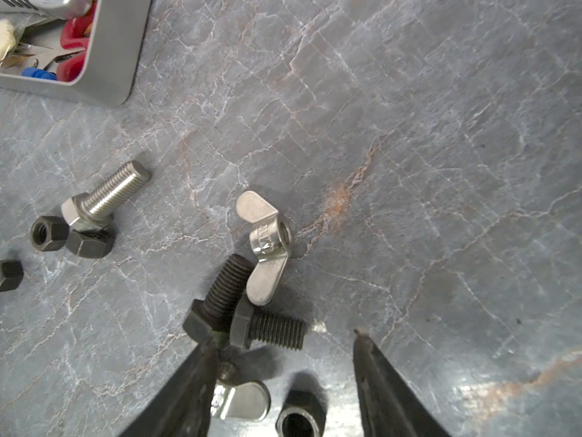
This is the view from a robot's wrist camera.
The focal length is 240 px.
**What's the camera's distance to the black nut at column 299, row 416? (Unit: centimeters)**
Depth: 12.1 cm.

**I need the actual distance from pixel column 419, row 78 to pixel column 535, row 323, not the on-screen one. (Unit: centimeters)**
Around 11.0 cm.

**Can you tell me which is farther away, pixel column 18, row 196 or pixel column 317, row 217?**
Probably pixel column 18, row 196.

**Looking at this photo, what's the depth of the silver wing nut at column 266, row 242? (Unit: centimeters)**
It's 11.6 cm away.

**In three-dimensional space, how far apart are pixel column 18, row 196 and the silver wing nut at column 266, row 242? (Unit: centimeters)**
Estimated: 22.1 cm.

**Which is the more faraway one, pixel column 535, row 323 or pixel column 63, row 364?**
Pixel column 63, row 364 is more distant.

